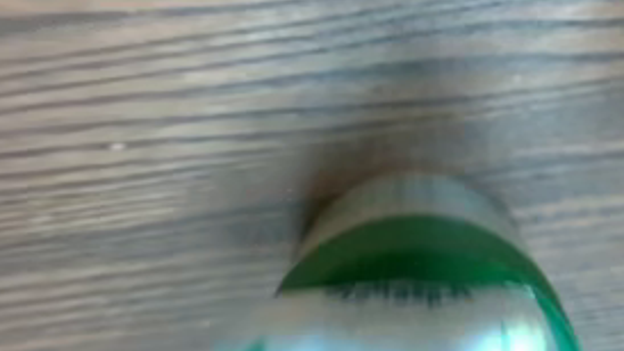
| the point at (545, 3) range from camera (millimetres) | 201 |
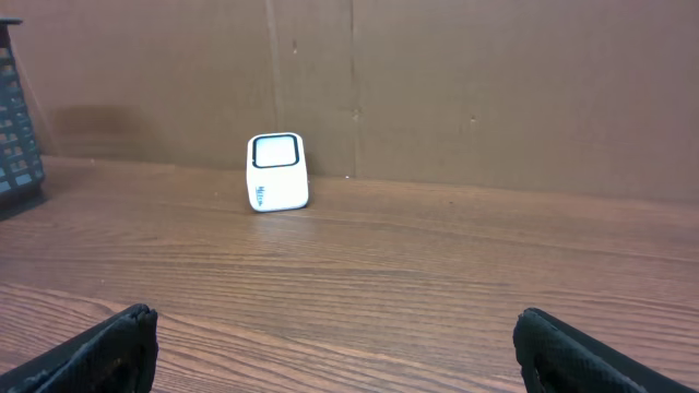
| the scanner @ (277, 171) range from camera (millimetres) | 531 |
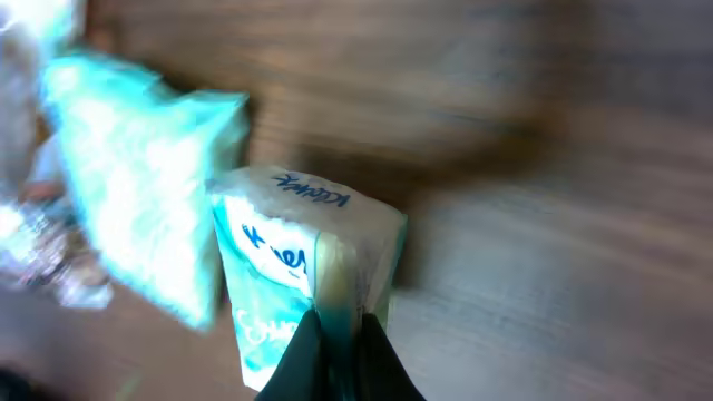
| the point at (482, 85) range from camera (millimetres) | 96 |
